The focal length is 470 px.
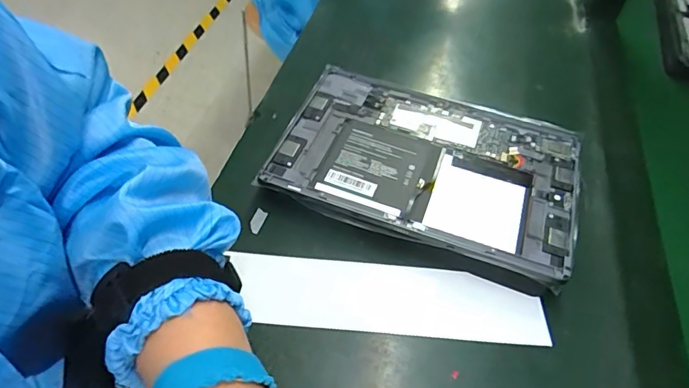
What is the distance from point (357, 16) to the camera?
24.53 inches

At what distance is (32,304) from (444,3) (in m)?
0.609

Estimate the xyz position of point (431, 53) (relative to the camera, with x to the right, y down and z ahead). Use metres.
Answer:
(0.104, -0.169, 0.560)

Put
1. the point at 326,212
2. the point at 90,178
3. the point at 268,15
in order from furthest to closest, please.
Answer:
the point at 268,15, the point at 326,212, the point at 90,178

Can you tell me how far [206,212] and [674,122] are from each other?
597 millimetres

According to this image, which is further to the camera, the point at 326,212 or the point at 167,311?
the point at 326,212

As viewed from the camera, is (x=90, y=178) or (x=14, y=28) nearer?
(x=14, y=28)

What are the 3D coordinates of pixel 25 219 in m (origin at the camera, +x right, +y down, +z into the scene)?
(-0.158, 0.013, 0.231)

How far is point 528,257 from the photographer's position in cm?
35.8

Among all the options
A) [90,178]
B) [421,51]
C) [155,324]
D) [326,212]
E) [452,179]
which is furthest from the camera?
[421,51]

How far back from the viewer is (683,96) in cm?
57.5

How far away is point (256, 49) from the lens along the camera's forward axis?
1539mm

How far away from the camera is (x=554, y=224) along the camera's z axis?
1.234ft

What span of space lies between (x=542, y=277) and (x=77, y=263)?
1.006 feet

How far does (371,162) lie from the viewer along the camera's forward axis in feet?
1.344

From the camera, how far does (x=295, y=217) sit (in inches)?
15.52

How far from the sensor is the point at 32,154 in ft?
0.842

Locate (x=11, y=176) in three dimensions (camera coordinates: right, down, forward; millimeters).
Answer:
(-159, -8, 223)

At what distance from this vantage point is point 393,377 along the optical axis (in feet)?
1.038

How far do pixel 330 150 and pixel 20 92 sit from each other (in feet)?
0.767

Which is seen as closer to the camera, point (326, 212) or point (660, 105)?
point (326, 212)

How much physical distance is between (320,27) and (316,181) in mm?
295
